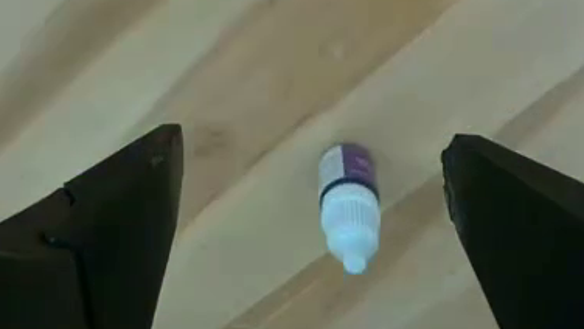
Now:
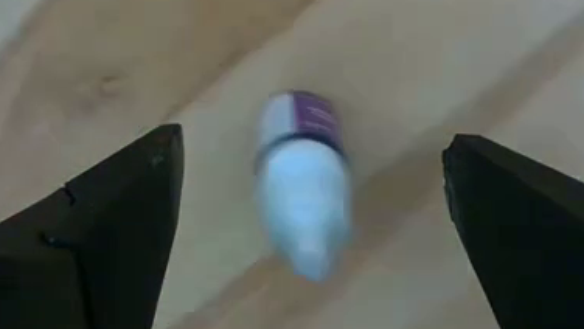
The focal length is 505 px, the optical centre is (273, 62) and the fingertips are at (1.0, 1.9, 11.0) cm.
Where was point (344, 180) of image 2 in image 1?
[376, 212]
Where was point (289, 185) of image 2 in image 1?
[340, 215]
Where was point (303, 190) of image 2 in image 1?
[349, 219]
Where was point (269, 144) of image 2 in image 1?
[327, 185]
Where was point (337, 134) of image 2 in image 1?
[373, 177]
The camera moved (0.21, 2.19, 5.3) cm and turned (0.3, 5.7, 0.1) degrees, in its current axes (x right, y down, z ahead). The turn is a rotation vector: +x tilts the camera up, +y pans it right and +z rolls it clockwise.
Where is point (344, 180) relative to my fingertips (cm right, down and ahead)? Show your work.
Same point in image 1: (376, 212)
Lens distortion: small
With the camera's turn undone = (376, 212) rotated by (-0.3, -5.7, -0.1) degrees = (325, 212)
Shift in y = 212 - 180 = 32 px
Pixels from centre = 212 - 62 = 150 px
Depth = (focal length * move down - pixels from centre * move ahead) / shift = (505 * 2.19 - 150 * 5.3) / 32 = (1105.95 - 795) / 32 = 310.95 / 32 = 9.7 cm
Right of the camera = (x - centre x) * depth / focal length = (344 - 273) * 9.7 / 505 = 1.4 cm
Down from the camera = (y - centre y) * depth / focal length = (180 - 62) * 9.7 / 505 = 2.3 cm
From the fingertips = (right, down, depth) - fingertips = (1.4, 2.3, 9.7) - (1.0, 1.9, 11.0) = (0.4, 0.4, -1.3) cm
Would the fingertips close on that exact spot? yes
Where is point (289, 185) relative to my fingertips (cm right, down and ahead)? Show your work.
Same point in image 1: (340, 215)
Lens distortion: small
With the camera's turn undone = (340, 215) rotated by (-0.3, -5.7, -0.1) degrees = (290, 217)
Shift in y = 217 - 185 = 32 px
Pixels from centre = 217 - 62 = 155 px
Depth = (focal length * move down - pixels from centre * move ahead) / shift = (505 * 2.19 - 155 * 5.3) / 32 = (1105.95 - 821.5) / 32 = 284.45 / 32 = 8.9 cm
Right of the camera = (x - centre x) * depth / focal length = (289 - 273) * 8.9 / 505 = 0.3 cm
Down from the camera = (y - centre y) * depth / focal length = (185 - 62) * 8.9 / 505 = 2.2 cm
From the fingertips = (right, down, depth) - fingertips = (0.3, 2.2, 8.9) - (1.0, 1.9, 11.0) = (-0.7, 0.3, -2.1) cm
Would the fingertips close on that exact spot? yes
